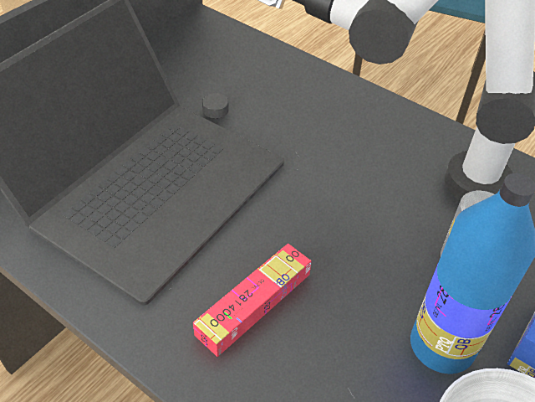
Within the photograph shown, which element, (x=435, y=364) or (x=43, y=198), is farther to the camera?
(x=43, y=198)

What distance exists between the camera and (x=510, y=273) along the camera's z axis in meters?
0.630

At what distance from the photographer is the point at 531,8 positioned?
0.773 metres

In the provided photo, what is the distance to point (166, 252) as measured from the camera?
0.899 m

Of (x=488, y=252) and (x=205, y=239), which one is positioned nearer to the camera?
(x=488, y=252)

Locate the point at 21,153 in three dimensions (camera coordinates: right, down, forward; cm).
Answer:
(-36.5, -7.0, 90.9)

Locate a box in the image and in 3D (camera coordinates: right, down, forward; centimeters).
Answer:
[252, 299], at (-2.1, 13.2, 82.2)

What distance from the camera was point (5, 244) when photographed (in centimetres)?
91.7

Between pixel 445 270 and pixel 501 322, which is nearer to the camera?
pixel 445 270

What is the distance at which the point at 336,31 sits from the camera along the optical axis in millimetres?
2528

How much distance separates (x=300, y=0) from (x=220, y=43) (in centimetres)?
45.0

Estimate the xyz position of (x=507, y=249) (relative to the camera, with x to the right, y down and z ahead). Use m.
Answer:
(0.242, 0.049, 0.615)

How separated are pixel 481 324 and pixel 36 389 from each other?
1.148 m

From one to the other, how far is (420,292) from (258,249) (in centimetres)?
24.4

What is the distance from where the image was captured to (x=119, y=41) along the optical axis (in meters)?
1.018

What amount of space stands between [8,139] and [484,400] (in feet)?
2.424

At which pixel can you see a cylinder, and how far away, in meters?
[215, 105], 1.110 meters

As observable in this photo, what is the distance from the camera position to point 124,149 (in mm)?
1042

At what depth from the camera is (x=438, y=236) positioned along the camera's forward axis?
94.8 cm
